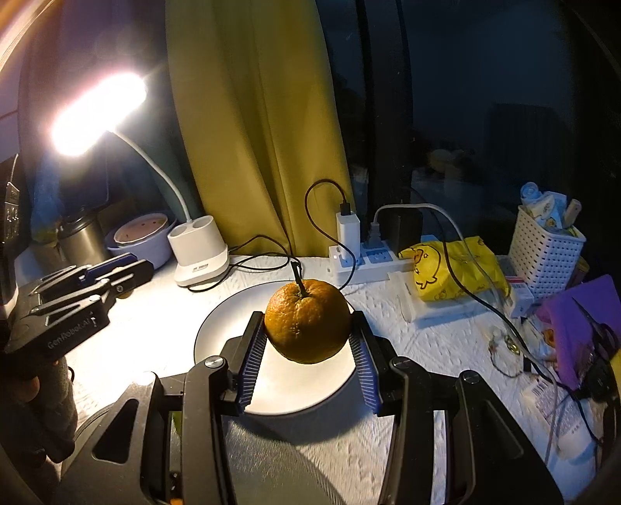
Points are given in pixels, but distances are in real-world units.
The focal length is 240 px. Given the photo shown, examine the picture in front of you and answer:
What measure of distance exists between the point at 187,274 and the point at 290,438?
29.9cm

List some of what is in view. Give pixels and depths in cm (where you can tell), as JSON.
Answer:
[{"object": "power strip", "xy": [369, 260], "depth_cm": 33.5}, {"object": "yellow bag", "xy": [454, 267], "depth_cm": 23.3}, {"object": "white basket", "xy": [547, 248]}, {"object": "large orange", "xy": [307, 319], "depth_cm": 10.0}]

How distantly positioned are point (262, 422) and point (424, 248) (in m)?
0.262

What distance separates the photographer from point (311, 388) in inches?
7.78

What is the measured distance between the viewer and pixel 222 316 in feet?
0.887

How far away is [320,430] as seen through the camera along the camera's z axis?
167 mm

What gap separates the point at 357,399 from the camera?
0.189 metres

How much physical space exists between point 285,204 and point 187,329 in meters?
0.235

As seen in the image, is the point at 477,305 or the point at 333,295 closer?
the point at 333,295

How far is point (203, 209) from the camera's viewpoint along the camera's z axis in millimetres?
412

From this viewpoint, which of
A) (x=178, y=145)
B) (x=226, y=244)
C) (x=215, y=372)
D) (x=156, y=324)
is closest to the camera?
(x=215, y=372)

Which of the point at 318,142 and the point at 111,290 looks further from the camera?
the point at 318,142

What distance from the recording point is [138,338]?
10.16 inches

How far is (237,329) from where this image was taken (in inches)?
10.51

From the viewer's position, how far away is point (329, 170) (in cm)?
30.8

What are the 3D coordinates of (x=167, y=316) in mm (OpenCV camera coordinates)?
(-203, 89, 298)

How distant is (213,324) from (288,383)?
0.113m

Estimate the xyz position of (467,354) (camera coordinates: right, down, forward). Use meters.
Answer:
(0.175, 0.109, 0.202)
